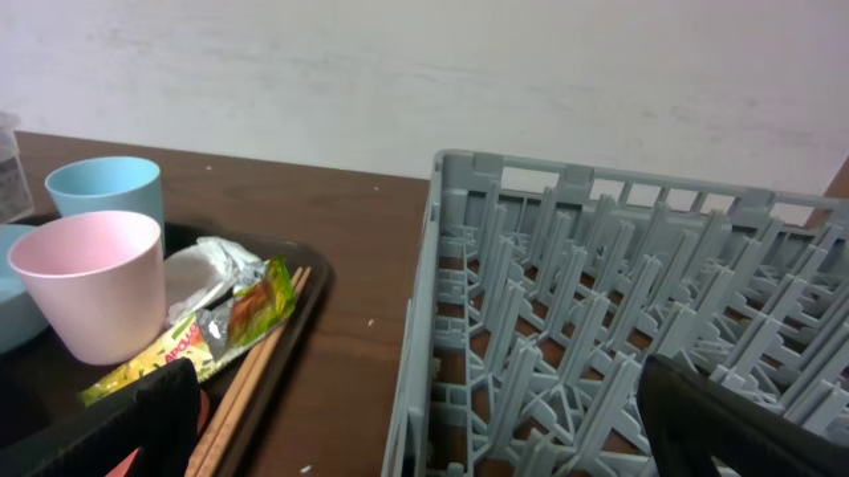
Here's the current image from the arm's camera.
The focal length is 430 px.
- How deep is the pink cup relative to the fingertips, in the gripper's pointing direction?
- 7.2 in
- How far does the pink cup sit to either side of the jaws?
- Left: 9.0 in
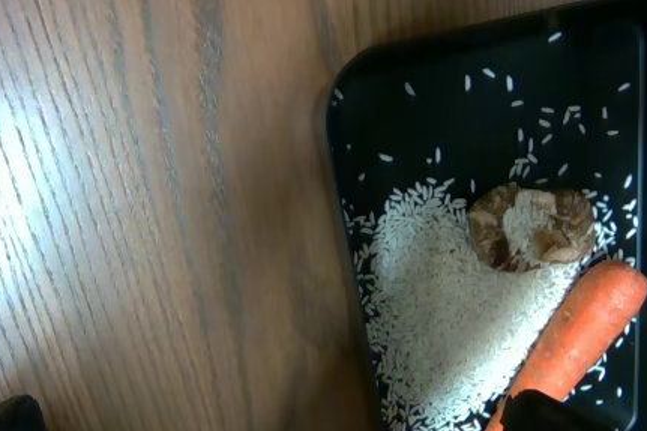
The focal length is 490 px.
- How deep is the carrot relative to the fingertips, in the gripper's pointing direction?
- 5.2 in
- How far does the carrot sit to either side of the jaws?
- Right: 6.3 in
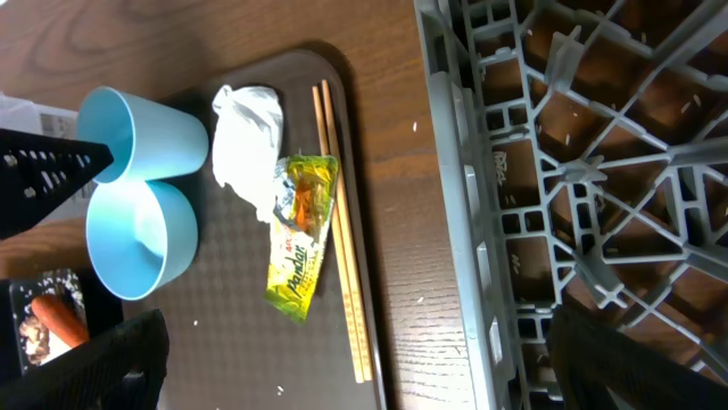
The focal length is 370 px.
- How deep is the yellow-green snack wrapper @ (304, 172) relative to the fingertips, in the gripper's pointing direction?
- 6.7 in
- How far does the yellow-green snack wrapper sit to either side of the jaws?
- Left: 1.6 in
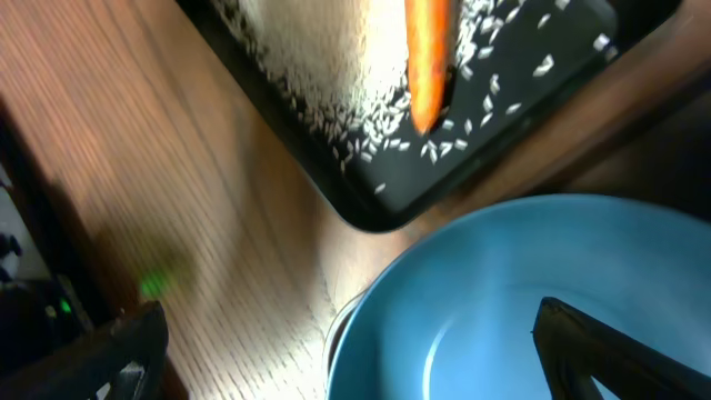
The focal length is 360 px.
- How deep is the blue plate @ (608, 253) relative to the fingertips, in the gripper's pointing direction?
- 2.6 in
- How far does the blue plate sit to either side of the jaws?
- Right: 4.6 in
